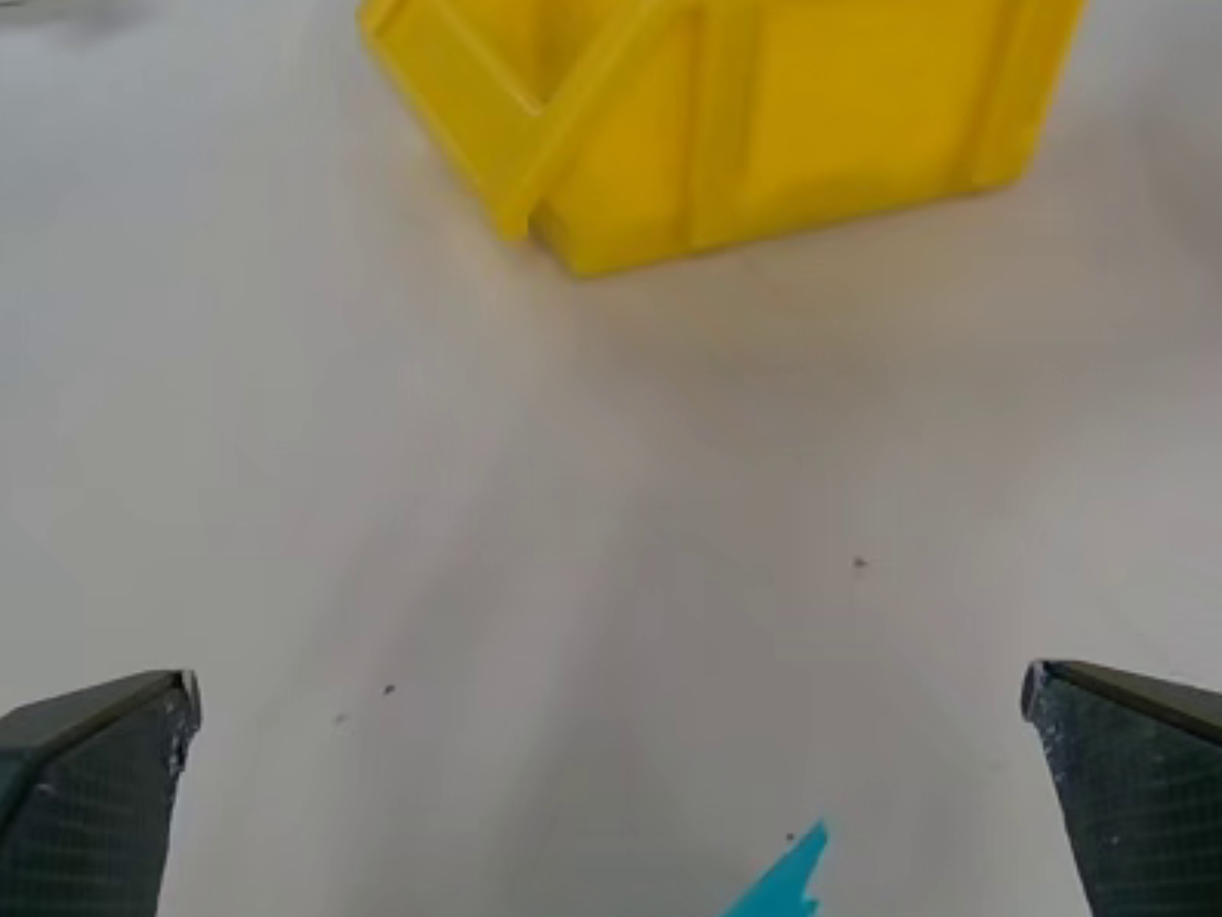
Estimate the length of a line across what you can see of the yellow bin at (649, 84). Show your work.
Actual size ≈ 16.9 cm
Endpoints: (399, 84), (1050, 84)
Apparent size = 1050 - 399 = 651 px
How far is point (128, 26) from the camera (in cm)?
40.0
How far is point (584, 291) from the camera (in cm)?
29.9
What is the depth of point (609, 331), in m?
0.289
